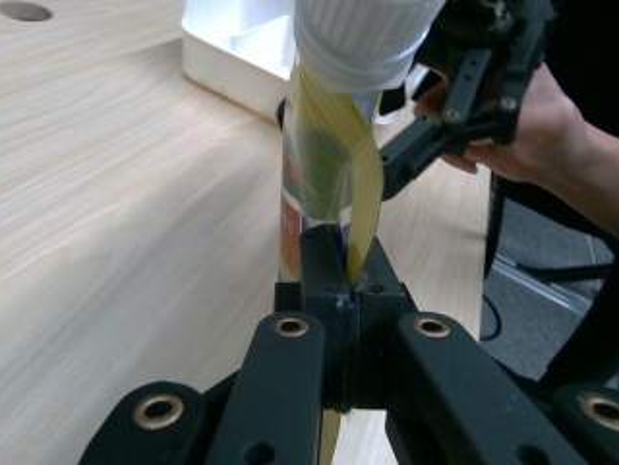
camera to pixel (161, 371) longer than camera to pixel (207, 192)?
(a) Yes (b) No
b
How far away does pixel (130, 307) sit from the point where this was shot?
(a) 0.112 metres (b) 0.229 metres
b
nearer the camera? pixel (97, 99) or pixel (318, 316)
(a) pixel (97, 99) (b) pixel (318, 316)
b
